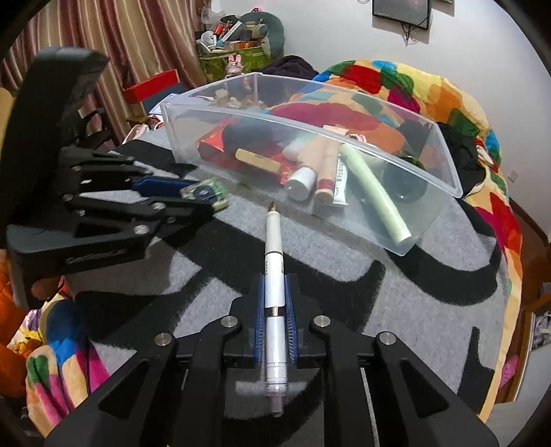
Question: Which is nearer to the camera, would you say: point (138, 337) or point (423, 249)?
Answer: point (138, 337)

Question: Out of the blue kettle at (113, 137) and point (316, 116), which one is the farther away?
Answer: not in view

